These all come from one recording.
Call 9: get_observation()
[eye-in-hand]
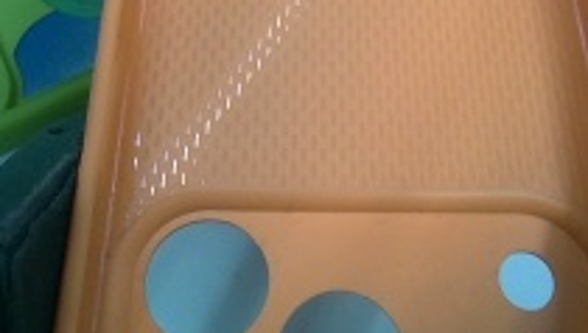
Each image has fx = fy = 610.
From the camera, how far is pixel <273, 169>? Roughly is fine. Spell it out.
eight centimetres
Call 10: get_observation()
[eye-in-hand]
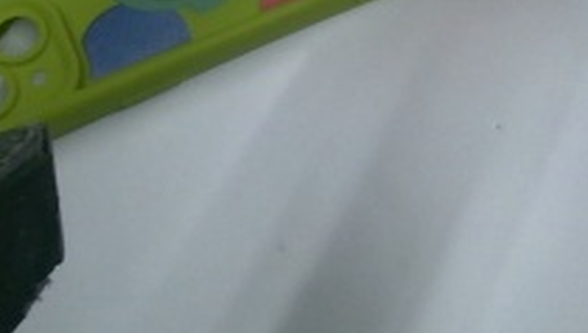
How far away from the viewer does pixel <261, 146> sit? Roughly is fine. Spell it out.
seventeen centimetres
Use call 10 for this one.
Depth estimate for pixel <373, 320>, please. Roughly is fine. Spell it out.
sixteen centimetres
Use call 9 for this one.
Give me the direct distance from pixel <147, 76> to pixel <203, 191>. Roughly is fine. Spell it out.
two centimetres
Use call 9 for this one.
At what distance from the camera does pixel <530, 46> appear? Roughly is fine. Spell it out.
nine centimetres
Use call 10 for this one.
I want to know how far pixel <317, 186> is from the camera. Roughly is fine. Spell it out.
seventeen centimetres
